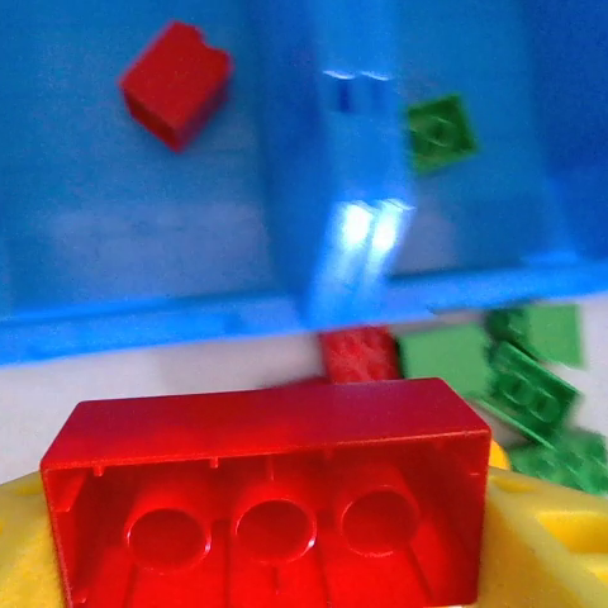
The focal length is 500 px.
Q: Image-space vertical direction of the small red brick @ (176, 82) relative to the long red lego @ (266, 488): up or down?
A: Up
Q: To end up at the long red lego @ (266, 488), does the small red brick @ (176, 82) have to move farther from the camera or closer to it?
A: Closer
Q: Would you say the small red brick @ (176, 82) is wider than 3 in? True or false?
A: False
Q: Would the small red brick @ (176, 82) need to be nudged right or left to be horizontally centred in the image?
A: Right
